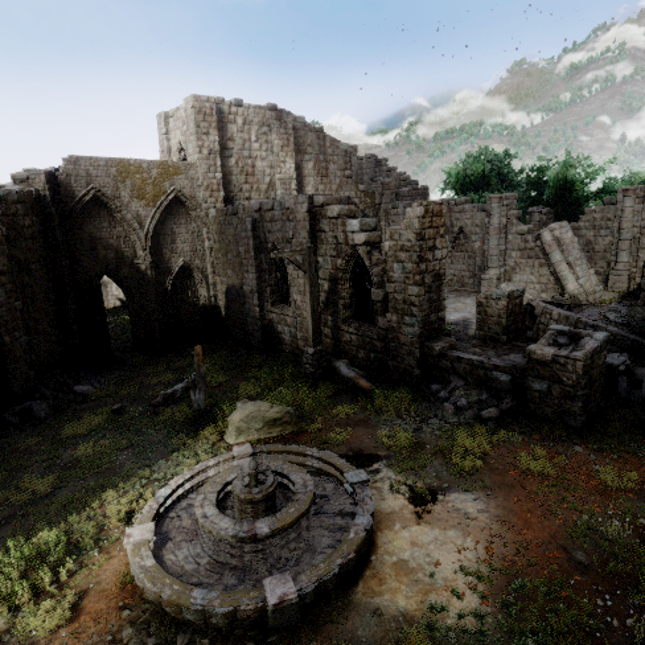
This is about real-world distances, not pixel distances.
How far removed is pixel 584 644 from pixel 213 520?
535 centimetres

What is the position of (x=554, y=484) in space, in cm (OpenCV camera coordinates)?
(445, 308, 810)

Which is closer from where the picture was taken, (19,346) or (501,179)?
(19,346)

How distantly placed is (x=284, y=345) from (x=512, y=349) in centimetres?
995

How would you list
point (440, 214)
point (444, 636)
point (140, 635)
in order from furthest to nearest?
point (440, 214), point (140, 635), point (444, 636)

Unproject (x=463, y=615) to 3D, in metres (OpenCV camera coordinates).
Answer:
(1.90, 3.93, 5.78)

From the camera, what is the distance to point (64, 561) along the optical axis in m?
7.56

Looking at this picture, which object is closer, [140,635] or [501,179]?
[140,635]

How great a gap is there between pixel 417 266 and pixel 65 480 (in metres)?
10.7

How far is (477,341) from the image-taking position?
55.3 ft

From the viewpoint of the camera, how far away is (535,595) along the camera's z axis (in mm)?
5957

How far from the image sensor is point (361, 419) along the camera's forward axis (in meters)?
11.6

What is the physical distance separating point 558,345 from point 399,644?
307 inches

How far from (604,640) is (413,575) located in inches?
95.9

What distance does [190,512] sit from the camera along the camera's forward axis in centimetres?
784

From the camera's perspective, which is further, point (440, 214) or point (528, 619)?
point (440, 214)

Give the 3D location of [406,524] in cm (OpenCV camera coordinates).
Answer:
(148, 351, 748)

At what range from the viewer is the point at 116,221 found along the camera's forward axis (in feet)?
68.9

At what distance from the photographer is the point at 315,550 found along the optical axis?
6.75 m

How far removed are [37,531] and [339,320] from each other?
36.1 ft

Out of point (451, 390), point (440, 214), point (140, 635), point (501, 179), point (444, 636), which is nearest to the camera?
point (444, 636)

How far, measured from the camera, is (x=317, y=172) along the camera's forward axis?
2835 cm

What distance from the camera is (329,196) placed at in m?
15.9
